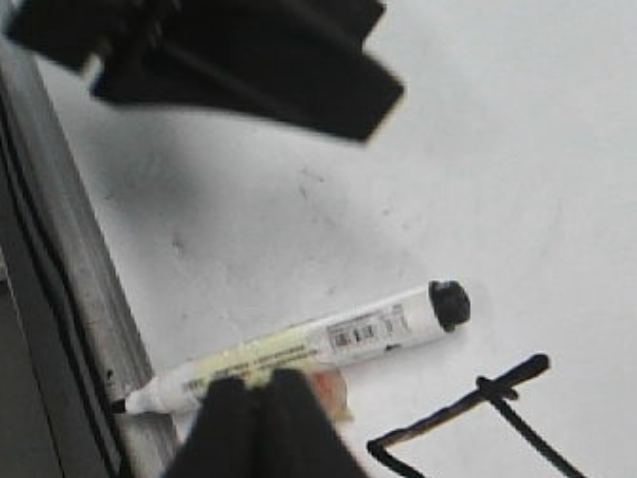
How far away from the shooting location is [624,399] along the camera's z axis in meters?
0.263

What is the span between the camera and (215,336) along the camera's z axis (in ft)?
1.111

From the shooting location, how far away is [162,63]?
0.236 metres

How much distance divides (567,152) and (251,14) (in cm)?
11.9

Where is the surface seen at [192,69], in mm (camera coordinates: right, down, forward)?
(-33, -44, 237)

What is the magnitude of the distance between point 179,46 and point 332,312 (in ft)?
0.395

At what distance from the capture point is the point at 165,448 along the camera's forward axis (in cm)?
33.0

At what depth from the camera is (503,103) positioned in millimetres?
311

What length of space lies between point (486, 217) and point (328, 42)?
3.75 inches

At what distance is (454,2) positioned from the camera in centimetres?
33.4

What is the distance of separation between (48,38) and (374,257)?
0.136m

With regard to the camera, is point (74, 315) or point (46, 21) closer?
point (46, 21)

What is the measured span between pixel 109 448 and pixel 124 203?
3.88 inches

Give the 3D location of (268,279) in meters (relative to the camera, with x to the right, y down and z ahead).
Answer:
(-0.018, 0.015, 0.335)

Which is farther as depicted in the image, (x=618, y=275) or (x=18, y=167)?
(x=18, y=167)

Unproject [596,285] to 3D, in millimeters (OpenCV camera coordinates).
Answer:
(80, 13, 277)

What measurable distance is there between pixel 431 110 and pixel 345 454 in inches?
9.57

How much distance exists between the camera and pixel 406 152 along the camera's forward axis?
0.324 meters

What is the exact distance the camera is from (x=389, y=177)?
32.4 cm

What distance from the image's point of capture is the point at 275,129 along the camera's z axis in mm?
357

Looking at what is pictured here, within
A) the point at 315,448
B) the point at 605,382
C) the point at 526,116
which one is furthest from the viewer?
the point at 526,116

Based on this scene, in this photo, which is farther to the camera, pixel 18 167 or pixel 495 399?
pixel 18 167

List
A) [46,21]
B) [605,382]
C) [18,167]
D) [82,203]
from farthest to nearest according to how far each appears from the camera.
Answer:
[18,167] > [82,203] > [605,382] > [46,21]
